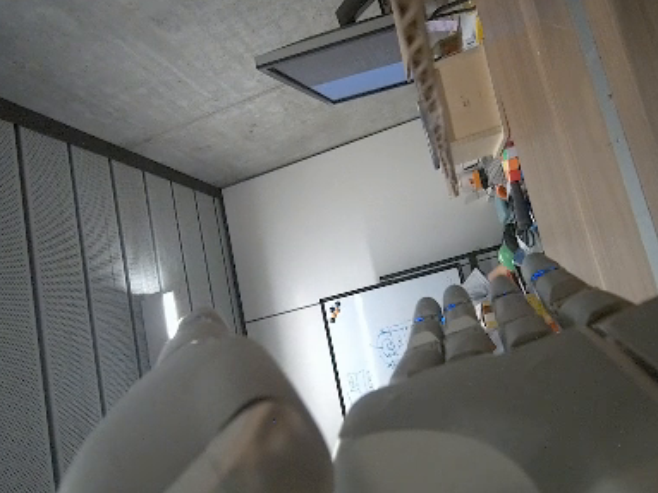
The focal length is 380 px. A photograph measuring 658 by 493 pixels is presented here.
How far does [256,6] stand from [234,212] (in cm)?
150.3

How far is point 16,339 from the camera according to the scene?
4.505 ft

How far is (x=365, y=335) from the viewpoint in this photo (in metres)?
2.024

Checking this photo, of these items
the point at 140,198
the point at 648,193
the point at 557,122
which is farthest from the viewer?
the point at 140,198

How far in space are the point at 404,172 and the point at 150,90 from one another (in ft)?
4.415

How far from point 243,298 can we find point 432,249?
126.1 centimetres

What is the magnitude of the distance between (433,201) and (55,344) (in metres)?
1.840

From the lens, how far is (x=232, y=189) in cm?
268.8

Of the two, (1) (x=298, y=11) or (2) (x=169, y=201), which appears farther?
(2) (x=169, y=201)

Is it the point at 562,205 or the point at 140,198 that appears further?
the point at 140,198

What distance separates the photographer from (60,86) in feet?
4.949

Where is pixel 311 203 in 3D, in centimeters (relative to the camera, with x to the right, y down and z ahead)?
(-10.0, -24.7, 246.3)

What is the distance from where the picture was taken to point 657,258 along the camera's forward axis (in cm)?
21.0

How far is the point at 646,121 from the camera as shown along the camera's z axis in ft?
0.629

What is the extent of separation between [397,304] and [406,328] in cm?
12.3

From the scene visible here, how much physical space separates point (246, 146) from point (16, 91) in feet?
3.285

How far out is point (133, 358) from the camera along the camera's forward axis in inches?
69.08

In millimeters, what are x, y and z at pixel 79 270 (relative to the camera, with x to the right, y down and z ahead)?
(-1009, 95, 1649)

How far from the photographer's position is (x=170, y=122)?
187.4 cm

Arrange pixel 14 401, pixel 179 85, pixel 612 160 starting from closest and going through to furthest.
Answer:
pixel 612 160 → pixel 14 401 → pixel 179 85

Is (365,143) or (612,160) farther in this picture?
(365,143)

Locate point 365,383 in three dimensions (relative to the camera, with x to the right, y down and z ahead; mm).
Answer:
(199, 678, 1999)

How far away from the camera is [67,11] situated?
3.970ft
